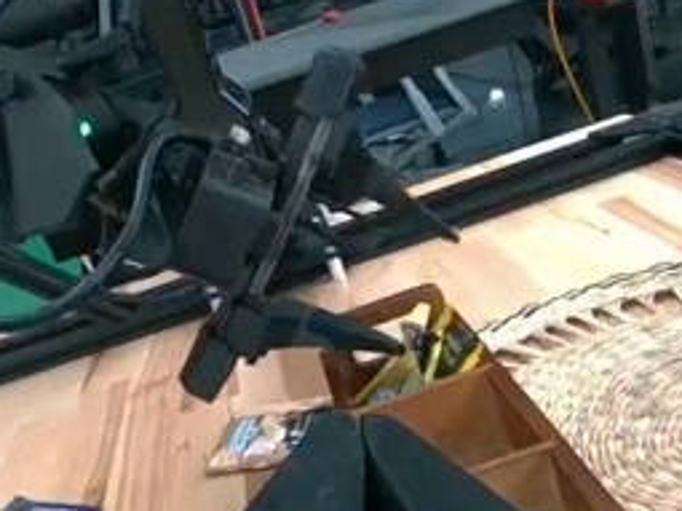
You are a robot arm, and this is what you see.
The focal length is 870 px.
**Question:** The spot at <648, 68> and the spot at <268, 362>: which is further from the camera?
**Answer:** spot at <648, 68>

**Question:** The spot at <145, 207>: more than 20 in from the lens or not?
**Answer:** no

**Question:** Give the depth of the spot at <656, 161> relative to the camera. Use inches. Roughly is fine. Leave out the unit.
**Answer:** 31

